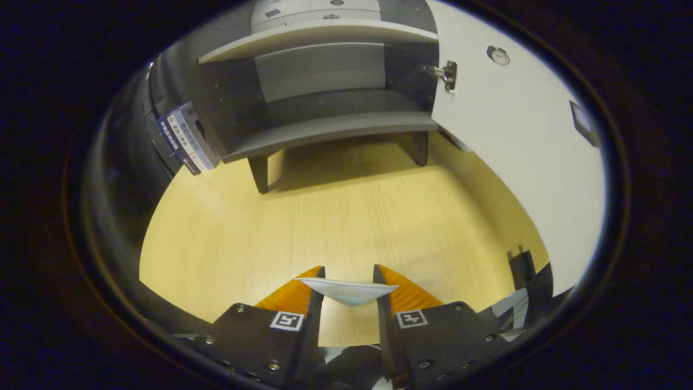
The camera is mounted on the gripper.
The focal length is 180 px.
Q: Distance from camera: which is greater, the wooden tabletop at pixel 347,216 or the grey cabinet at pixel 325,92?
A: the grey cabinet
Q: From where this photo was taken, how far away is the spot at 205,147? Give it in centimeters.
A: 35.0 centimeters
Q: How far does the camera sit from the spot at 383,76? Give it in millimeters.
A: 441 millimeters
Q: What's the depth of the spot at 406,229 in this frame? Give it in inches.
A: 10.7 inches
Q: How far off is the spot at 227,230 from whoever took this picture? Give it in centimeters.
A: 28.2 centimeters
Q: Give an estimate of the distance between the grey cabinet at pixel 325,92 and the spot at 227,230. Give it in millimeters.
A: 474 millimeters
